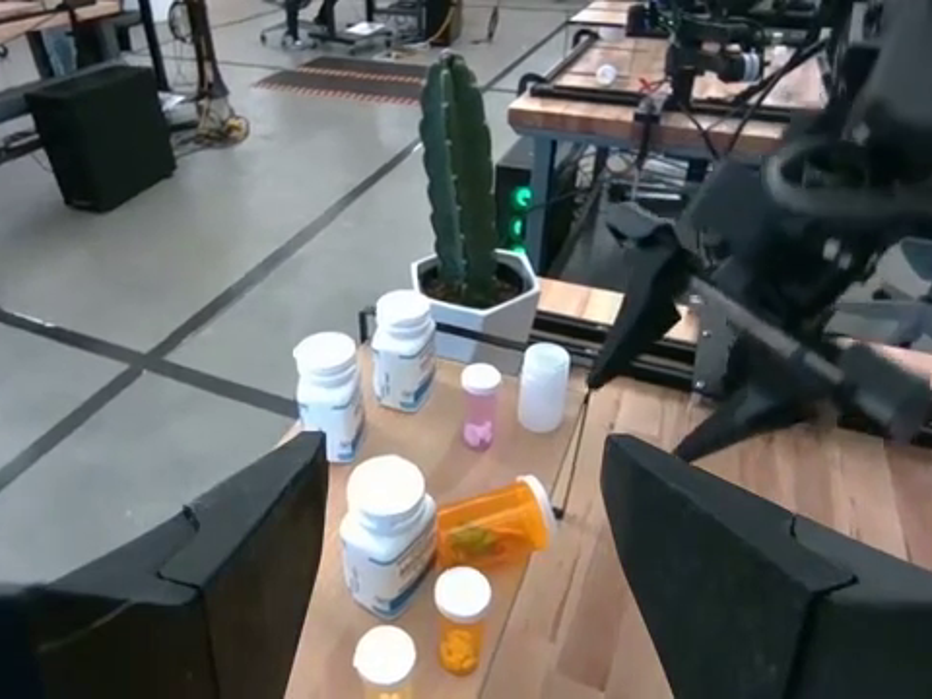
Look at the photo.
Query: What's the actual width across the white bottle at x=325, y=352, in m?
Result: 0.041 m.
